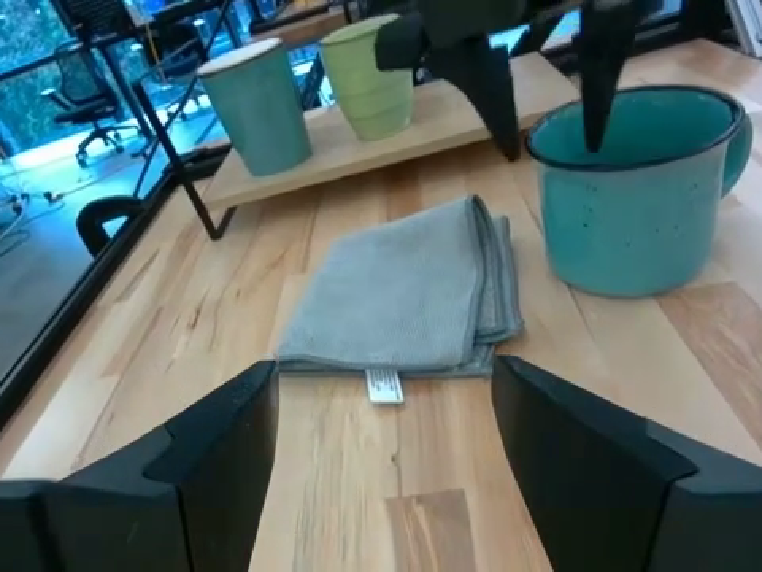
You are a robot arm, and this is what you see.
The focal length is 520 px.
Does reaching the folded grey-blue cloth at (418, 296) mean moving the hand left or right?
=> right
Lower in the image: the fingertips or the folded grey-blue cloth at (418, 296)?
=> the fingertips
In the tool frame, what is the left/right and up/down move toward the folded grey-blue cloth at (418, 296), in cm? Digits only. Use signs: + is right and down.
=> [4.7, 7.2]
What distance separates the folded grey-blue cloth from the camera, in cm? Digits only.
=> 36.4
